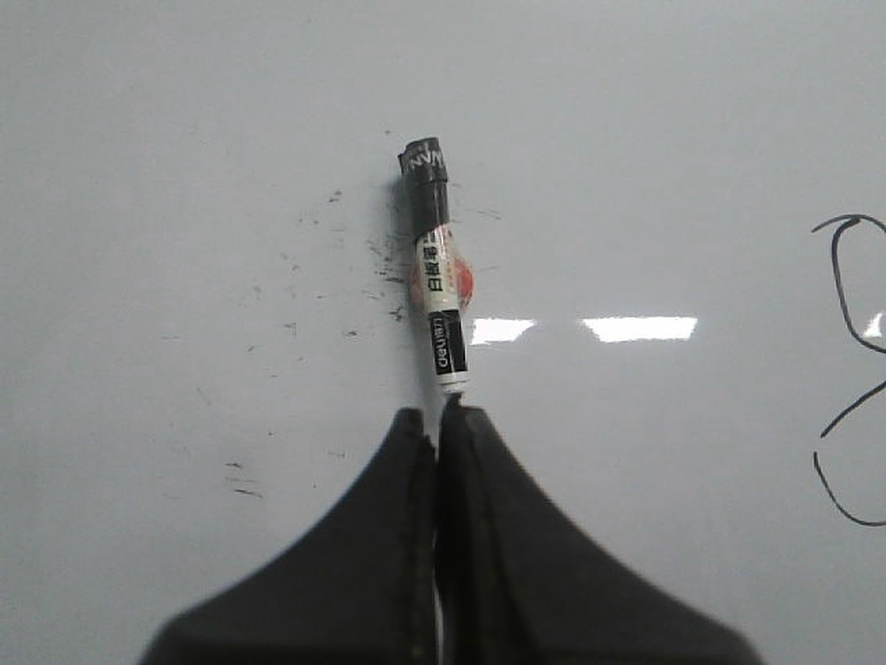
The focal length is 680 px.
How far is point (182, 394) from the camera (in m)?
0.321
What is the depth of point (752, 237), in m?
0.336
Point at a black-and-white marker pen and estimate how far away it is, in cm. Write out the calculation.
Pixel: (422, 166)
Edges: (416, 269), (459, 263)
Size in the image = √((459 - 416)² + (269 - 263)²) = 43 px
Physical size ≈ 2.0 cm
Distance = focal length × physical size / size in the image = 680 × 2.0 / 43 = 31.6 cm
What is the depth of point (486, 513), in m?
0.085
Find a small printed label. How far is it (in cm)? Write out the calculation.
Pixel: (447, 340)
Edges: (443, 310), (452, 372)
Size in the image = √((452 - 443)² + (372 - 310)²) = 63 px
Physical size ≈ 2.8 cm
Distance = focal length × physical size / size in the image = 680 × 2.8 / 63 = 30.2 cm
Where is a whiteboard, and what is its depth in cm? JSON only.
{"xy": [213, 345], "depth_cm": 32.4}
